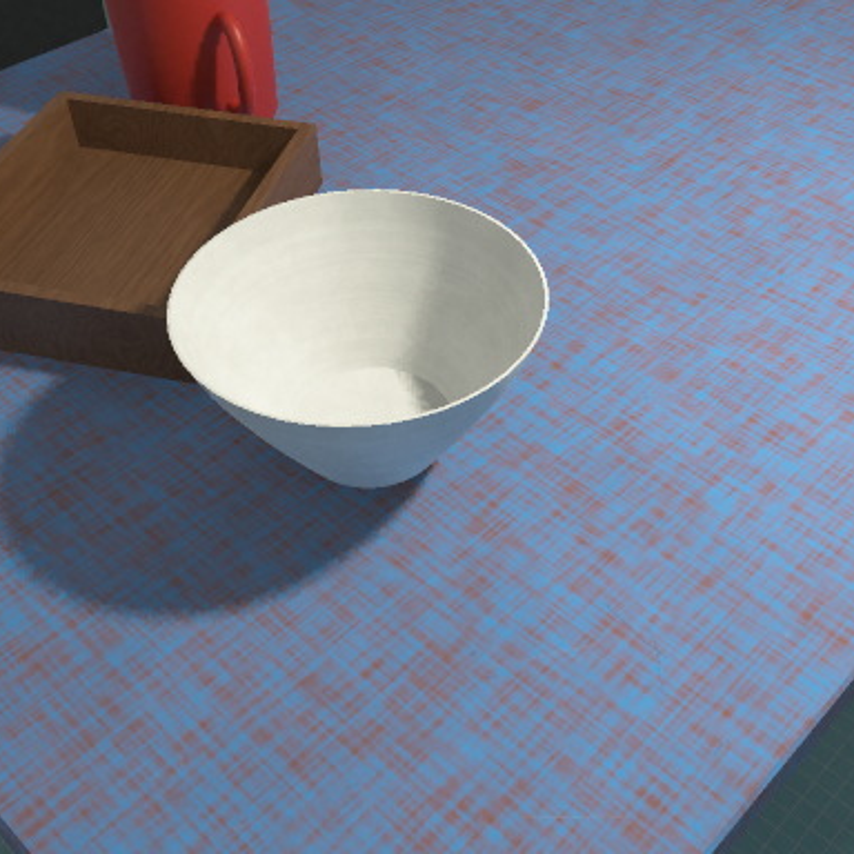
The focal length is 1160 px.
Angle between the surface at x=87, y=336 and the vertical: 0°
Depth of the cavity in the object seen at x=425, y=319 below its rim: 75 millimetres
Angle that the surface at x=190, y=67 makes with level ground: 88°
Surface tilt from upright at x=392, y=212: 21°
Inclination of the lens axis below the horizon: 44°
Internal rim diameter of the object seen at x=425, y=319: 156 millimetres
